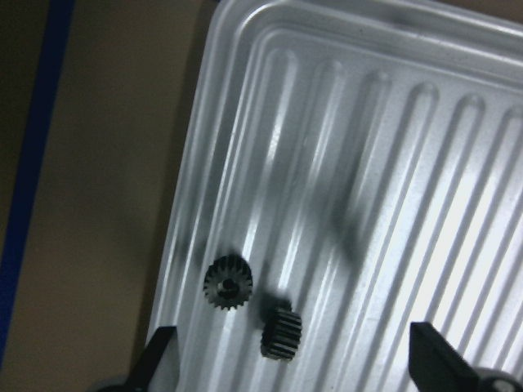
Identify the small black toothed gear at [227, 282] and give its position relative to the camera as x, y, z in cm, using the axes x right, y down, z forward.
(-1.6, 3.8, 16.8)
